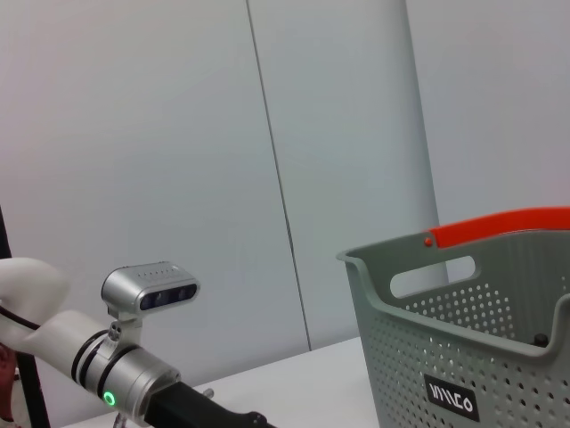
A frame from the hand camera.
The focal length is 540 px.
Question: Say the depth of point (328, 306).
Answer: Close to 890 mm.

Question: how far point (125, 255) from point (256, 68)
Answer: Somewhere around 340 mm.

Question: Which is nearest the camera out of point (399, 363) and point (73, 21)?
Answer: Point (399, 363) is nearer the lens.

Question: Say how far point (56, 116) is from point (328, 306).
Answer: Roughly 497 mm.

